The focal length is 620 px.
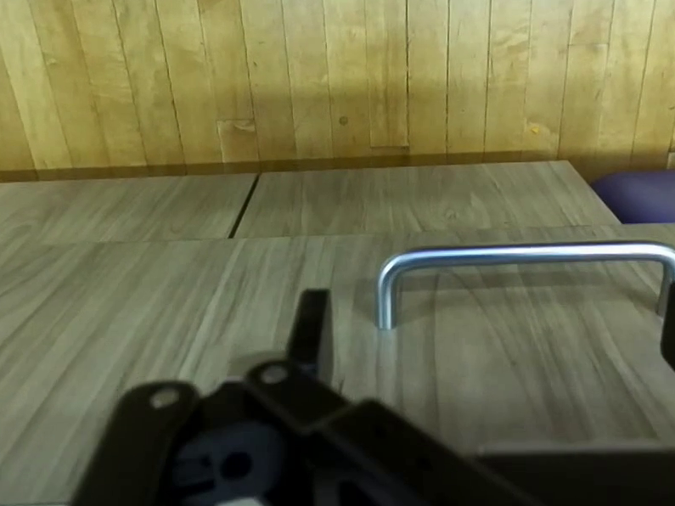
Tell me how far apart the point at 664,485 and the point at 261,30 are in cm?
88.1

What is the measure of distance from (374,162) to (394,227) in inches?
11.38

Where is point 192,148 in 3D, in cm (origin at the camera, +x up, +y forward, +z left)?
(16.1, 96.3, 22.0)

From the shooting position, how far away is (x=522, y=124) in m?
0.921

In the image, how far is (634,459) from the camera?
88mm

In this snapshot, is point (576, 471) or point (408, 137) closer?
point (576, 471)

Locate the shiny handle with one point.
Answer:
(528, 253)

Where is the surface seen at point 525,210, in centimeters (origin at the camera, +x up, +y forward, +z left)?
(5.0, 71.1, -22.1)

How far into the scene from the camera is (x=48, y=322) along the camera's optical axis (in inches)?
22.32

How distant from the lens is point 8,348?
0.533 m

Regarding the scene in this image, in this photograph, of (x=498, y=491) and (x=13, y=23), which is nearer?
(x=498, y=491)

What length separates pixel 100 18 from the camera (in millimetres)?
884

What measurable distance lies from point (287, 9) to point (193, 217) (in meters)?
0.332

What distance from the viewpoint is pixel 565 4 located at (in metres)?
0.841

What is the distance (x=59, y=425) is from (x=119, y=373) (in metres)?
0.056

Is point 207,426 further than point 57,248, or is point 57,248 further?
point 57,248

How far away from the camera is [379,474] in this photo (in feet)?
0.269

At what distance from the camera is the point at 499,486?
7.6cm
